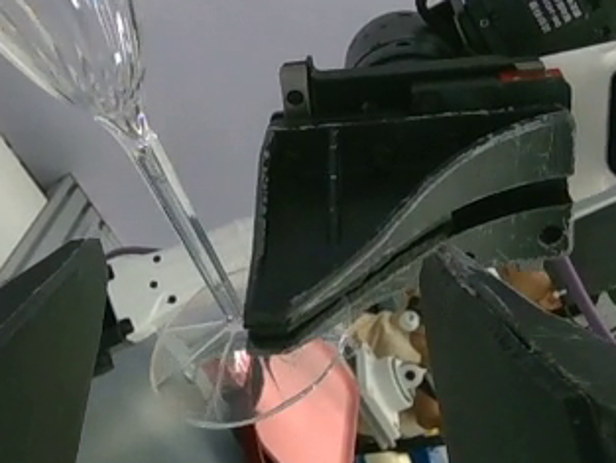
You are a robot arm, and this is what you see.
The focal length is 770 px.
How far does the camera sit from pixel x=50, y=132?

91 cm

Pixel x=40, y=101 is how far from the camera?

89 cm

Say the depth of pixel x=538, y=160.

25 cm

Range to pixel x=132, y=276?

63 cm

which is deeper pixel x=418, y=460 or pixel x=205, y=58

Pixel x=418, y=460

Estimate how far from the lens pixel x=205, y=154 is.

90 cm

